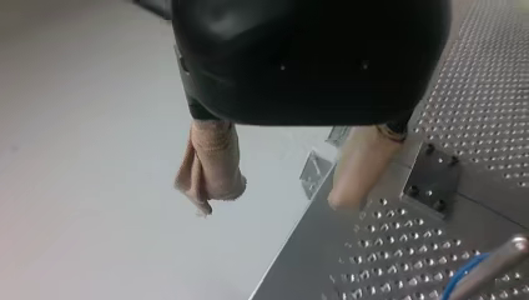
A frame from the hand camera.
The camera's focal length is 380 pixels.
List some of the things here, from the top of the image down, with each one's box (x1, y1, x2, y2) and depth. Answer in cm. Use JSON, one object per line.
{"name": "metal bracket", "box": [402, 144, 460, 219], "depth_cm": 42.1}
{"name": "metal bracket", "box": [299, 151, 332, 200], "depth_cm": 43.2}
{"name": "silver metal rod", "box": [449, 235, 529, 300], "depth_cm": 19.3}

